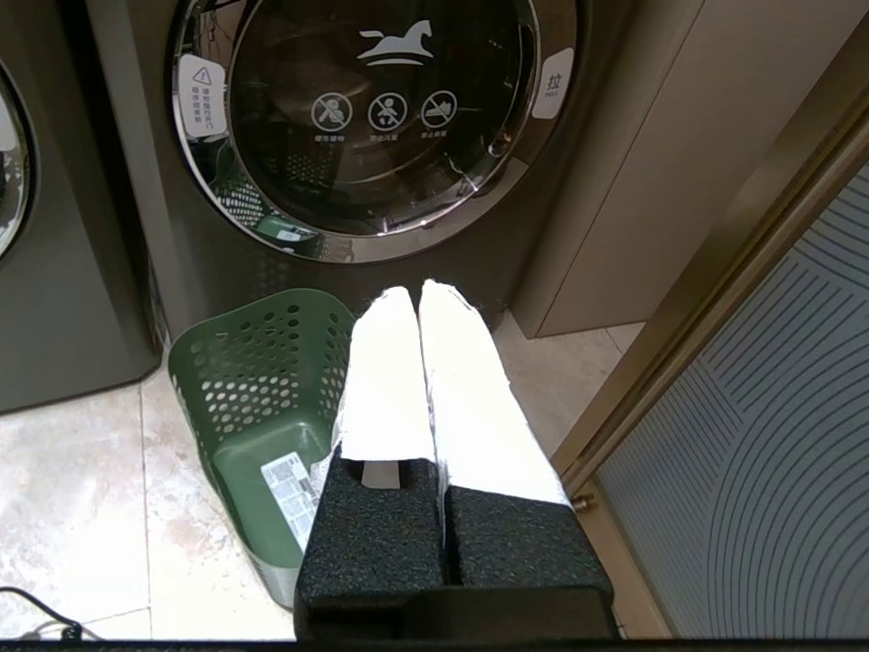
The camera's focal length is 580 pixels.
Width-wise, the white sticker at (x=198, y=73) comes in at 5.1 cm.
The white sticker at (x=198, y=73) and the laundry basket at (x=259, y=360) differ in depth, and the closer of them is the white sticker.
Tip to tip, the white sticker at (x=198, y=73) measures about 9.1 cm.
